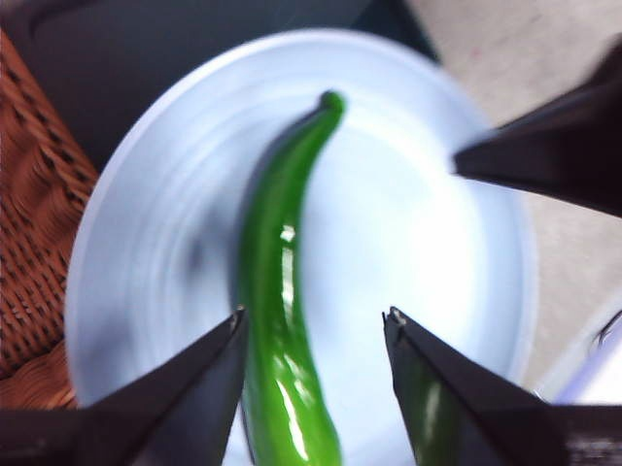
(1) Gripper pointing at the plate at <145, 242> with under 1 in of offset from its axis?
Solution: No.
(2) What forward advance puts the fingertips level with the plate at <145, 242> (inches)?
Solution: 2.2 in.
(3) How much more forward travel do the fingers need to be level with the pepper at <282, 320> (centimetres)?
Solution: 4.6 cm.
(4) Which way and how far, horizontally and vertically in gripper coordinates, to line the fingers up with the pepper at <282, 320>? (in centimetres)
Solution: 1.5 cm left, 2.8 cm down.
